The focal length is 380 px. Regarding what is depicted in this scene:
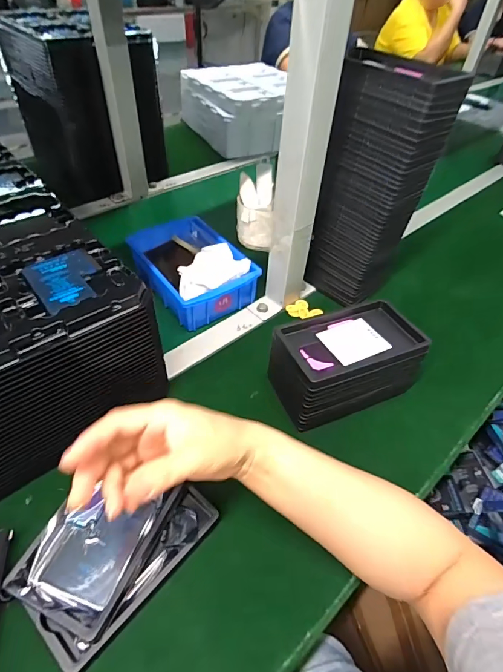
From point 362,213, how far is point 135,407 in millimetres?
395

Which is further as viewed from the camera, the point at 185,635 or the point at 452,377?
the point at 452,377

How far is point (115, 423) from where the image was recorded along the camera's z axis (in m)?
0.272

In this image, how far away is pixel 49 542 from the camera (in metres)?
0.336

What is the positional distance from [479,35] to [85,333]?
2.068 m

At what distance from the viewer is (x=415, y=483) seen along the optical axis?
413 mm

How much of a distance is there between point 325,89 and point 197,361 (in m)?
0.349

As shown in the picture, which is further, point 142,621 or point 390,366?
point 390,366

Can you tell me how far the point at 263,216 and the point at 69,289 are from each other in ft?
0.892

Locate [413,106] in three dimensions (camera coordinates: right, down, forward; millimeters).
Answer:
(176, -248, 412)

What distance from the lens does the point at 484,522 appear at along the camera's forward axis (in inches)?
24.88

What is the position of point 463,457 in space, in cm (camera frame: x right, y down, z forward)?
(42.2, 24.3, 75.8)

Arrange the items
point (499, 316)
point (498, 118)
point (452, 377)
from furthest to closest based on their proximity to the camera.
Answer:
point (498, 118) → point (499, 316) → point (452, 377)

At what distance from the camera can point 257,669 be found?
0.982ft

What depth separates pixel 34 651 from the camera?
300 mm

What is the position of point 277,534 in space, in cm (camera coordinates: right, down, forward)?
(2.5, 18.7, 35.8)

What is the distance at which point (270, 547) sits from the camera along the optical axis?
1.151 feet

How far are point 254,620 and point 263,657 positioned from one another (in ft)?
0.081

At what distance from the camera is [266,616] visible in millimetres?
321

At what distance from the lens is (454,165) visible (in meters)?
1.579

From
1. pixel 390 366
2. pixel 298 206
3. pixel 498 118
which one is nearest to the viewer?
pixel 390 366

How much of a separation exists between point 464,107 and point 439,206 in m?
0.990

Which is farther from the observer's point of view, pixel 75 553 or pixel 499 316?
pixel 499 316
